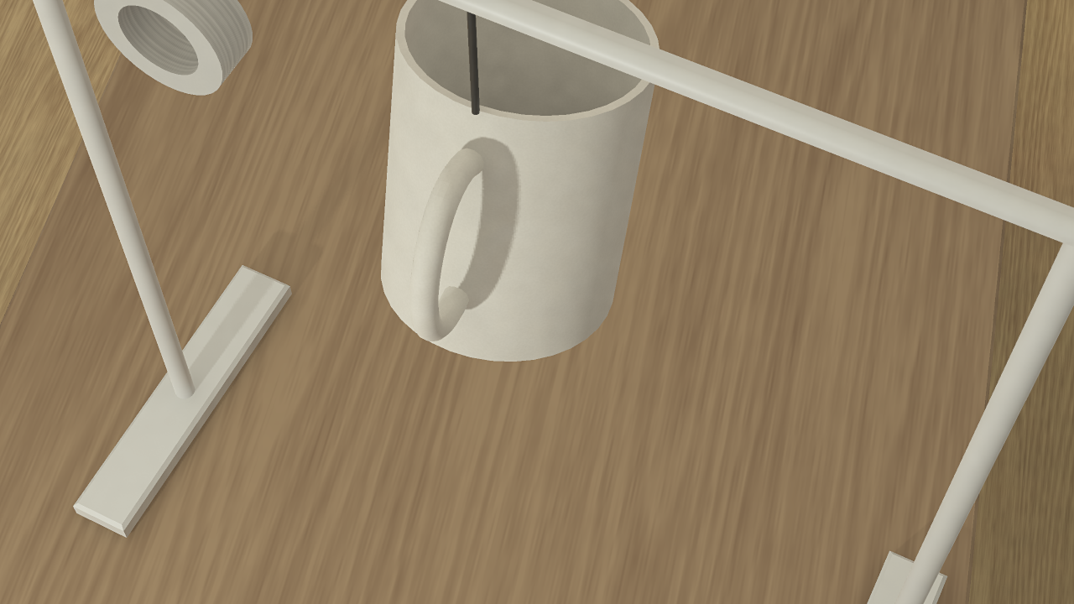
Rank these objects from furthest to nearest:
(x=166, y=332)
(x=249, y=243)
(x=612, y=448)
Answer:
1. (x=249, y=243)
2. (x=612, y=448)
3. (x=166, y=332)

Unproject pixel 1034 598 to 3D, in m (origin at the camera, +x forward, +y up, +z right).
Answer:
(1.791, -0.304, 0.509)

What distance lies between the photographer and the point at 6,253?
2.01 meters

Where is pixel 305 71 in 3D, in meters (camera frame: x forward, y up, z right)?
(1.029, 0.135, -0.136)

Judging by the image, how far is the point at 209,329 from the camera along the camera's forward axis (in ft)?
3.03

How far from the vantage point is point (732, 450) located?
2.952 feet

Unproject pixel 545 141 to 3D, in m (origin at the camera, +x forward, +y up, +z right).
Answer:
(0.579, 0.053, 0.003)

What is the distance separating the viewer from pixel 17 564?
34.08 inches

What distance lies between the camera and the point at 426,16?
0.63m

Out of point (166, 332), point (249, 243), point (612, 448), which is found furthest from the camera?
point (249, 243)

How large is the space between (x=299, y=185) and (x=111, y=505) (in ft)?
0.71

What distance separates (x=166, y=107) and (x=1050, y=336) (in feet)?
2.06

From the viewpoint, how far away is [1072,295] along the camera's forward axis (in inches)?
19.66

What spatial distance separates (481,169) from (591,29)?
8.9cm

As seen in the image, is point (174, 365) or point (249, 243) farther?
point (249, 243)

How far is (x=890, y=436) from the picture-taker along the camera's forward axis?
0.90m

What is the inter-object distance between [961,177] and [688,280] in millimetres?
471

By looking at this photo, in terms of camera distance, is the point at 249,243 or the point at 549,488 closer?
the point at 549,488

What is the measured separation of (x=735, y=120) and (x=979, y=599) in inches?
37.14

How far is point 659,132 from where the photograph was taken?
39.62 inches

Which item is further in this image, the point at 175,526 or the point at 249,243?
the point at 249,243

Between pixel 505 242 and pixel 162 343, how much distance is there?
0.30 meters

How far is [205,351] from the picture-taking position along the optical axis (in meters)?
0.92
